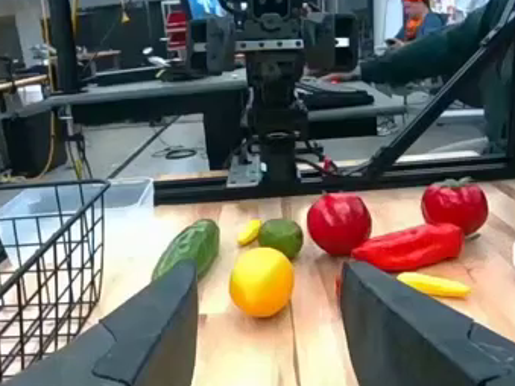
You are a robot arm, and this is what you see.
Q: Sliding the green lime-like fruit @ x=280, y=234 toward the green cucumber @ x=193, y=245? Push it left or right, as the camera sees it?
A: left
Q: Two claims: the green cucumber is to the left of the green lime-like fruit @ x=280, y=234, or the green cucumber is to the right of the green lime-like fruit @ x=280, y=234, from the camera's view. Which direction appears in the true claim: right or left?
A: left
